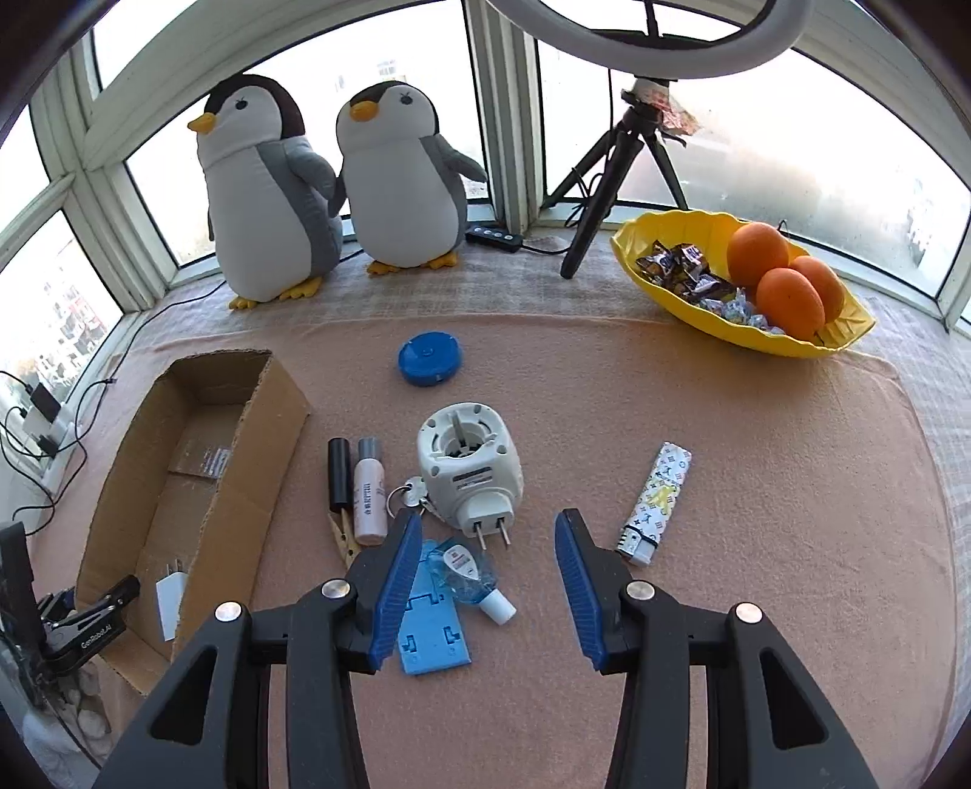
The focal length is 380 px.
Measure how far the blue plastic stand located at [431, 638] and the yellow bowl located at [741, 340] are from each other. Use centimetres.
Around 29 centimetres.

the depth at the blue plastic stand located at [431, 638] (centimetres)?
Around 18 centimetres.

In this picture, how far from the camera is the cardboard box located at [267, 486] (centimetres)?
Around 22 centimetres.

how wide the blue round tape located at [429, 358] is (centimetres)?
Around 5 centimetres.

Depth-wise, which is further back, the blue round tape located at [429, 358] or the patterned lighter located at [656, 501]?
The blue round tape.

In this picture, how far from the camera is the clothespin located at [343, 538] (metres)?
Around 0.21 metres.

